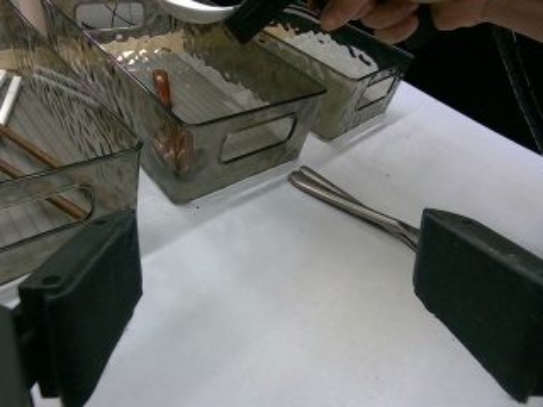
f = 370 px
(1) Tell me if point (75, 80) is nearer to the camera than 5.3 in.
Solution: no
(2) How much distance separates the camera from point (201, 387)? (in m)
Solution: 0.200 m
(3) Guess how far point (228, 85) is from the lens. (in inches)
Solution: 16.7 in
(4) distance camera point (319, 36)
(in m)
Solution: 0.527 m
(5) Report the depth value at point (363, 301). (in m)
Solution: 0.272 m
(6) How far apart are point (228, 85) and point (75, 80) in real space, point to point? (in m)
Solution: 0.198 m
